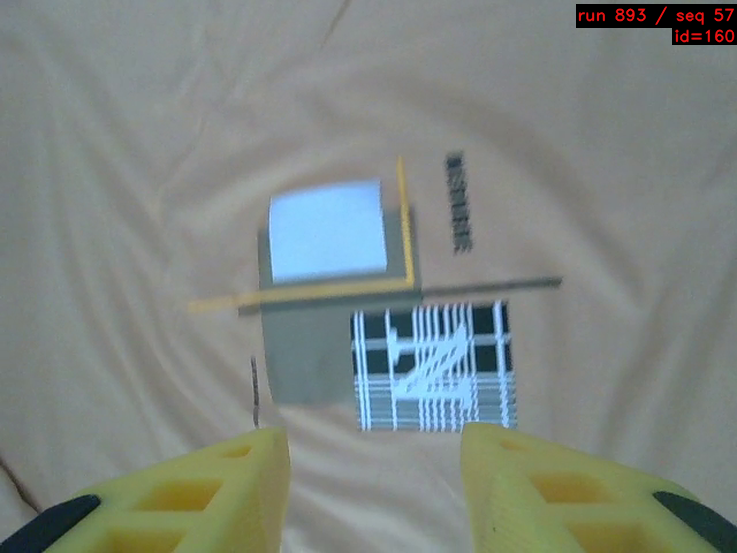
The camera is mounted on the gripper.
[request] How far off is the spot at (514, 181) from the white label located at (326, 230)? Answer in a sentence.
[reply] The white label located at (326, 230) and the spot at (514, 181) are 3.6 in apart.
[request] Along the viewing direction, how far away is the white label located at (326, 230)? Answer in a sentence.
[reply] The distance from the camera to the white label located at (326, 230) is 8.9 in.
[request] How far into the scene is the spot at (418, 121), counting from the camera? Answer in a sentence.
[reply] The distance between the lens and the spot at (418, 121) is 8.3 in.
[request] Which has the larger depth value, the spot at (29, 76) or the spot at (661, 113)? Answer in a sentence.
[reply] As for the spot at (29, 76) and the spot at (661, 113), the farther away is the spot at (29, 76).
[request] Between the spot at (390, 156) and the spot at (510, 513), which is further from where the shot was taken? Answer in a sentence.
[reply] Comparing how far the spot at (510, 513) and the spot at (390, 156) are from the camera, the farther is the spot at (390, 156).
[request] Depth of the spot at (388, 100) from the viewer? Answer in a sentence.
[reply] The camera depth at the spot at (388, 100) is 8.5 in.
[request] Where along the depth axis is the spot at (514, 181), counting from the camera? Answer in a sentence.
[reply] The spot at (514, 181) is at a depth of 7.8 in.
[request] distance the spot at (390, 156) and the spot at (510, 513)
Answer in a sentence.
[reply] Measured in 3D, the distance from the spot at (390, 156) to the spot at (510, 513) is 7.0 in.
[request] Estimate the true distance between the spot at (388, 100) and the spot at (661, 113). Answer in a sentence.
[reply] The direct distance between the spot at (388, 100) and the spot at (661, 113) works out to 4.6 in.
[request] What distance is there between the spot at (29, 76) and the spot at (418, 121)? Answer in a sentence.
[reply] A string stretched from the spot at (29, 76) to the spot at (418, 121) would measure 10.7 in.
